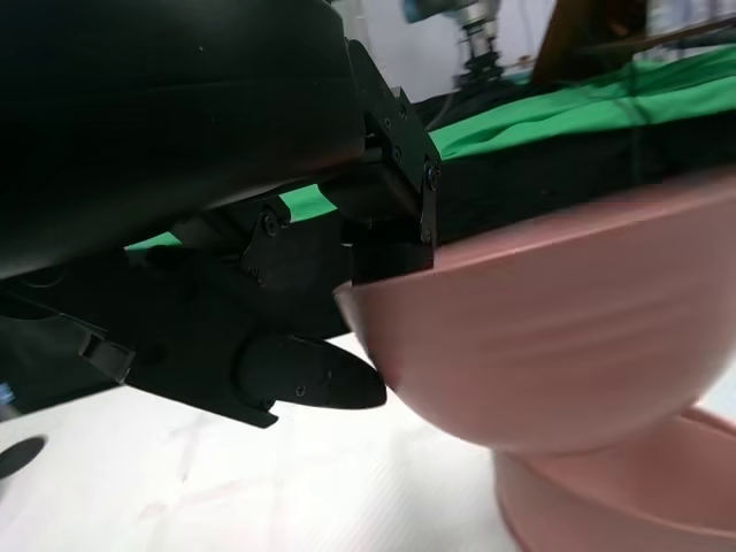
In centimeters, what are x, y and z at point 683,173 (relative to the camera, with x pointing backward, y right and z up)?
(-77.7, 53.3, 17.8)

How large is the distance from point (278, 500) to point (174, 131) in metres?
0.312

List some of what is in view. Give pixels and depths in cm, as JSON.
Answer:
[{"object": "held bowl", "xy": [575, 332], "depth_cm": 11.3}]

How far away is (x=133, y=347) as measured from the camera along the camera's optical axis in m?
0.084

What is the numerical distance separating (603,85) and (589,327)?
92.5cm

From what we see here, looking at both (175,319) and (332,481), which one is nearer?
(175,319)

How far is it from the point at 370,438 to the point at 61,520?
0.249m

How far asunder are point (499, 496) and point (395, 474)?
7.7cm

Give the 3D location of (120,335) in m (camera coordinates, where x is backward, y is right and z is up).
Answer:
(-0.082, -0.046, -0.011)

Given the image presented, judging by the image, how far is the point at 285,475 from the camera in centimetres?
33.6

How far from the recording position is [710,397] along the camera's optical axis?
29.7 centimetres

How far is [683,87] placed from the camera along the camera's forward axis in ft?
2.478

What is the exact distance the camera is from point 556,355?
0.381ft

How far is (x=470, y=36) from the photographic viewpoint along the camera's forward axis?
114.7cm

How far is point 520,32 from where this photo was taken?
4.153 ft

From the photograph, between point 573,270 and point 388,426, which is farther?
point 388,426

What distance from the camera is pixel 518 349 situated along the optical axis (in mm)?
116

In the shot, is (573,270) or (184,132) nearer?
(184,132)
